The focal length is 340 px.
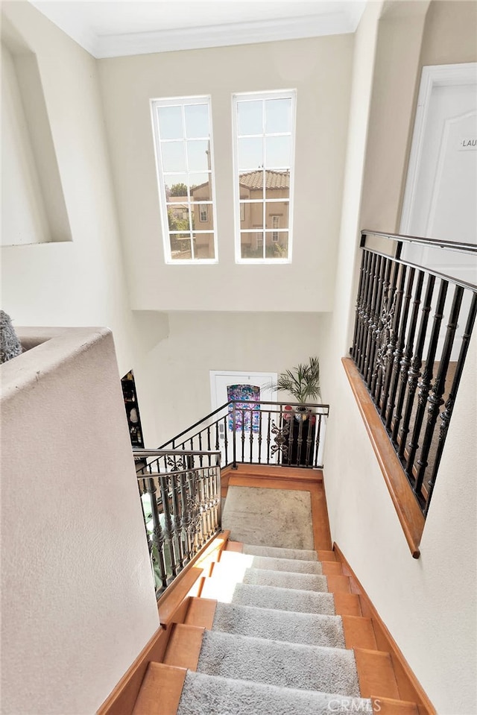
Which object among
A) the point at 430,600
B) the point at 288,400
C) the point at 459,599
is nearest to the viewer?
the point at 459,599

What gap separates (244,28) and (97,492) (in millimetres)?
3976

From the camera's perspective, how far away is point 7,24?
2398 mm

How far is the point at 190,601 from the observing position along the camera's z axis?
184 centimetres

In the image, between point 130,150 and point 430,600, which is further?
point 130,150

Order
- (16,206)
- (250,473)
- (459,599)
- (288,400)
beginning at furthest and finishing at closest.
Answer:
(288,400) → (250,473) → (16,206) → (459,599)

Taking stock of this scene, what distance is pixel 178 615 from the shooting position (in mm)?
1693

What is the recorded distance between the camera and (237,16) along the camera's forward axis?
9.69ft

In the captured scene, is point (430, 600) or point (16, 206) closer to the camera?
point (430, 600)

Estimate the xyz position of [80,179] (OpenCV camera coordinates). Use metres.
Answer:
(-1.49, -1.68, 3.21)

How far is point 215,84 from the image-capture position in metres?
3.34

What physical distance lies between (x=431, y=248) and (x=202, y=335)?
12.1 feet

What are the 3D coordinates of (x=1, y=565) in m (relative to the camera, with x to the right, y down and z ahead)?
(-0.44, 0.38, 0.63)

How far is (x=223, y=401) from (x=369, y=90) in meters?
4.63

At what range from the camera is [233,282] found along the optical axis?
4129 millimetres

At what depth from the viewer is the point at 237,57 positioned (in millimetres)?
3232

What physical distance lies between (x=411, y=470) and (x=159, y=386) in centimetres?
467

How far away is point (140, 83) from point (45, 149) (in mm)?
1293

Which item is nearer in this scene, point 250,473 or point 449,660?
point 449,660

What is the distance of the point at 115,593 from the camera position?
3.53ft

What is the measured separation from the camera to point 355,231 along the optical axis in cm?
279

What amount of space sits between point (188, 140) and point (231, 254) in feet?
4.15

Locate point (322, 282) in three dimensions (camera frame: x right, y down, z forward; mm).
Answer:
(973, -874, 3955)
